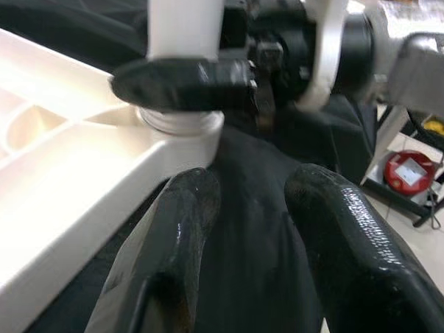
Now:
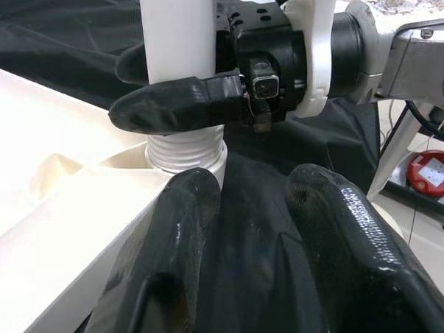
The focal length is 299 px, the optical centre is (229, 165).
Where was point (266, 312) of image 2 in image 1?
[271, 291]
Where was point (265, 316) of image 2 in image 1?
[270, 295]
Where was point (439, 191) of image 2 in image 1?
[413, 190]
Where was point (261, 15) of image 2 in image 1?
moved
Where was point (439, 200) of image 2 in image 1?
[411, 199]
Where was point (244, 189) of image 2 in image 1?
[244, 167]
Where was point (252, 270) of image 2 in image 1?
[256, 248]
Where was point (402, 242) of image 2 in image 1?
on the gripper
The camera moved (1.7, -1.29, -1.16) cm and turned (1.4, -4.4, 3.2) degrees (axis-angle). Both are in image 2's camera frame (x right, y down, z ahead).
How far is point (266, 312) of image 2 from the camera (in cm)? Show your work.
Same point in image 1: (271, 291)
Lens distortion: small
Corrected for the turn = (271, 291) rotated by (-1.4, 4.4, -3.2) degrees = (303, 298)
Disparity in x = 303 - 266 = 37 px
Pixels from centre = 303 - 229 = 74 px
Depth = (focal length * move right - pixels from centre * move ahead) / disparity = (299 * 1.7 - 74 * (-1.16)) / 37 = (508.3 - (-85.84)) / 37 = 594.14 / 37 = 16.1 cm
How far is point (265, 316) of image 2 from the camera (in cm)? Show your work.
Same point in image 1: (270, 295)
Lens distortion: small
Corrected for the turn = (270, 295) rotated by (-1.4, 4.4, -3.2) degrees = (302, 303)
Disparity in x = 302 - 265 = 37 px
Pixels from centre = 302 - 229 = 73 px
Depth = (focal length * move right - pixels from centre * move ahead) / disparity = (299 * 1.7 - 73 * (-1.16)) / 37 = (508.3 - (-84.68)) / 37 = 592.98 / 37 = 16.0 cm
